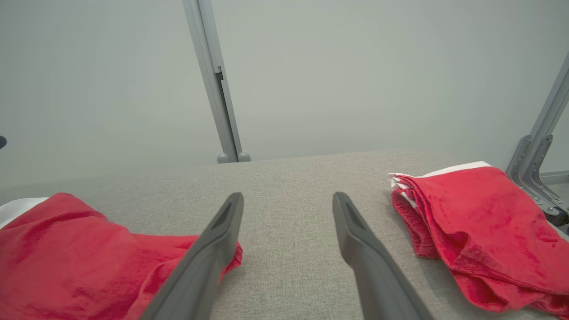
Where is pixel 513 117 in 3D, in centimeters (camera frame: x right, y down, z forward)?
(72.7, -13.7, 68.5)

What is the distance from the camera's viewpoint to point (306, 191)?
307mm

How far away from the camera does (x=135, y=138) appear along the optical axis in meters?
0.73

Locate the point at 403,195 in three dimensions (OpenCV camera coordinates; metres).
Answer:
(0.124, 0.037, 0.229)

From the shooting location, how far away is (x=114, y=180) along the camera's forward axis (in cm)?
40.6

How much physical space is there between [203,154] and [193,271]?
29.51 inches

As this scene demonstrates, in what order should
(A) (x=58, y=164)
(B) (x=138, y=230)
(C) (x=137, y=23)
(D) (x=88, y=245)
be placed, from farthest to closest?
(A) (x=58, y=164), (C) (x=137, y=23), (B) (x=138, y=230), (D) (x=88, y=245)

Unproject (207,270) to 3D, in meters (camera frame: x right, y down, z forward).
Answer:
(-0.024, 0.034, 0.065)

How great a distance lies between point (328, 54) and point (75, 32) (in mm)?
679

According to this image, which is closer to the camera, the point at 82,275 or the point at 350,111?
the point at 82,275

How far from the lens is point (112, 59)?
61.9 centimetres

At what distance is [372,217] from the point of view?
9.96 inches

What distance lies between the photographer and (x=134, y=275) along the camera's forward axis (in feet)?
0.55

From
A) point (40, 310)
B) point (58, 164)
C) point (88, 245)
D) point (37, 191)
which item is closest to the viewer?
point (40, 310)

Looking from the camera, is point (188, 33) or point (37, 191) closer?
point (37, 191)

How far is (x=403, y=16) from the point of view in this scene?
57.2cm

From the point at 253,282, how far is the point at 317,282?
0.06 metres

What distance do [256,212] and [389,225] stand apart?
0.513 ft

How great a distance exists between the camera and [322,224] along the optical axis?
0.814 ft

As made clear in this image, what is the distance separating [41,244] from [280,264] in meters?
0.23

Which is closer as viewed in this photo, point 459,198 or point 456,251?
point 456,251

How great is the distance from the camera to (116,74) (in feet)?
2.10

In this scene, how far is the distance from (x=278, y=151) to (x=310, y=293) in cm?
59.9
